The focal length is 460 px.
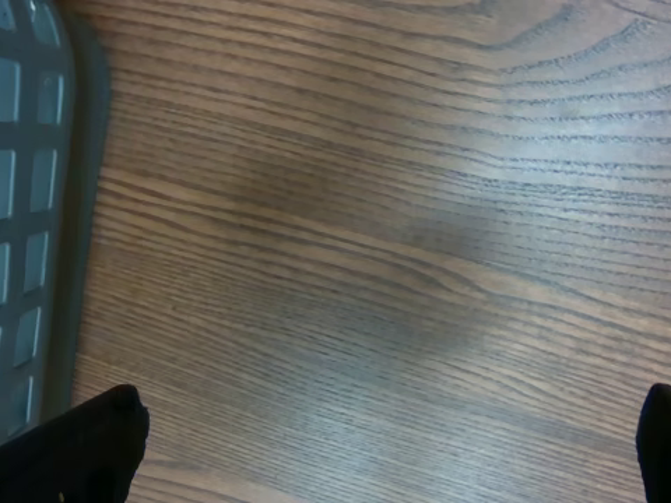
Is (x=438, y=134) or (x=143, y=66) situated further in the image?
(x=143, y=66)

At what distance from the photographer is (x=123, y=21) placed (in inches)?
9.14

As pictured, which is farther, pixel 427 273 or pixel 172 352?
pixel 172 352

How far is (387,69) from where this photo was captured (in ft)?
0.690

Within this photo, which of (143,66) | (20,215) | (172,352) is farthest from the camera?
(172,352)

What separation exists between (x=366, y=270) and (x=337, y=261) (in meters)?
0.016

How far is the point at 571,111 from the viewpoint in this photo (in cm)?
19.7

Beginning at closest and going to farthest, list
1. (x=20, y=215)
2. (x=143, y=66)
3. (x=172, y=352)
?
(x=20, y=215)
(x=143, y=66)
(x=172, y=352)

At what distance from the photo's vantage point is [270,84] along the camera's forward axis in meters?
0.223

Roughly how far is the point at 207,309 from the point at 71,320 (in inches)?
3.22

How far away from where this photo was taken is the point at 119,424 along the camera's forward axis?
89 millimetres

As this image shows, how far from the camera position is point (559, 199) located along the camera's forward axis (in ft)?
0.673

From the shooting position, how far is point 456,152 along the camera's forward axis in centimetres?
21.1

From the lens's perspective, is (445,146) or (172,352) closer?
(445,146)

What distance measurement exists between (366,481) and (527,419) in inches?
3.78

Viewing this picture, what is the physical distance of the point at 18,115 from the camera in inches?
6.96

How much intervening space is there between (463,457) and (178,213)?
7.92 inches

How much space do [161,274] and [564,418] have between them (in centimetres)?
22.7

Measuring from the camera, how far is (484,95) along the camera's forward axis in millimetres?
204

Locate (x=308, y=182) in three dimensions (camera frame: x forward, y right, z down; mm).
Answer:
(228, -13, -34)

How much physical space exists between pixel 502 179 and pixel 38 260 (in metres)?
0.214

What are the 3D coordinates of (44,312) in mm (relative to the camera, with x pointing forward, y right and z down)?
(226, -139, 29)

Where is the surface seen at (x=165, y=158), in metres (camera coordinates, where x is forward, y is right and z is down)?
(0.242, -0.087, -0.048)
